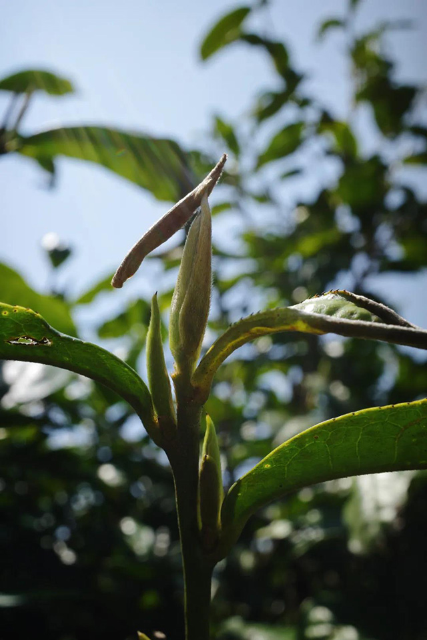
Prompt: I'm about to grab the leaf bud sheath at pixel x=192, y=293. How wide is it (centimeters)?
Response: approx. 0.4 cm

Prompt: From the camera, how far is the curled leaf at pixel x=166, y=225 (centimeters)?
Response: approx. 9.4 cm

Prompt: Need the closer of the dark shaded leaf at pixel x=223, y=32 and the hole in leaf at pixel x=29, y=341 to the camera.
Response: the hole in leaf

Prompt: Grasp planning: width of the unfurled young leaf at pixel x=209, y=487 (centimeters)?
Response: approx. 0.3 cm

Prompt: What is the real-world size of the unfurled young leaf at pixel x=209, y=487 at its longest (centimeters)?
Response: approx. 1.7 cm

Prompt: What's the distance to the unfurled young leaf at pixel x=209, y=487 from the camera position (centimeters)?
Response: approx. 9.7 cm

